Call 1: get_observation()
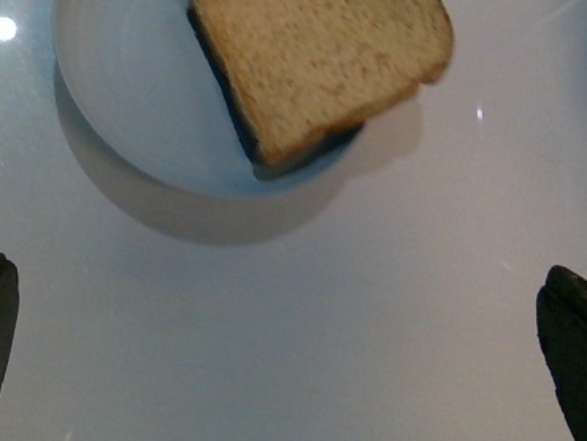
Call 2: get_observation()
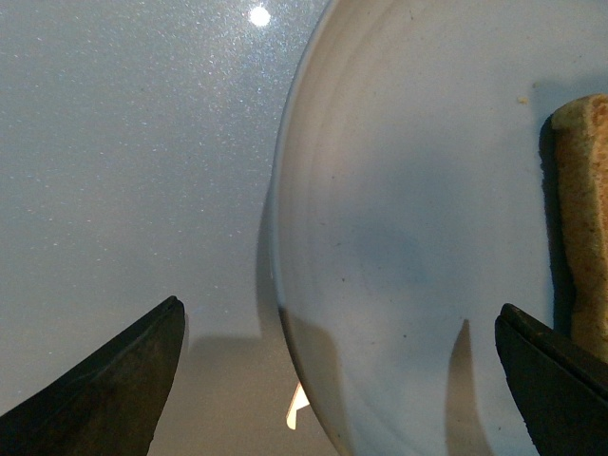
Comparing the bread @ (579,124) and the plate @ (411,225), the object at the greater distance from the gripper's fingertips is the bread.
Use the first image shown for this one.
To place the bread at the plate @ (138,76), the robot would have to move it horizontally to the left in the image.
